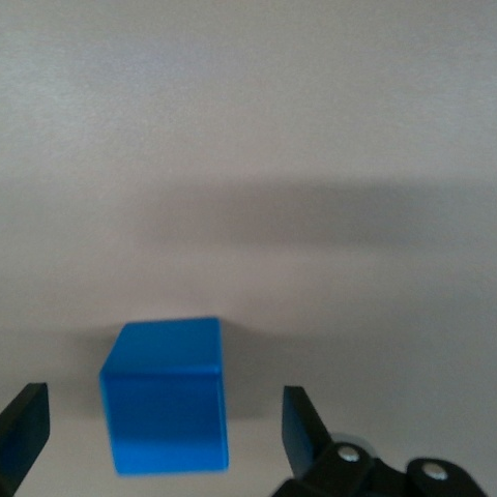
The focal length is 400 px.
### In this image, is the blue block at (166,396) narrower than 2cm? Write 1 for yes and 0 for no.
0

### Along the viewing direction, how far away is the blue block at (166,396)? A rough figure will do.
16cm

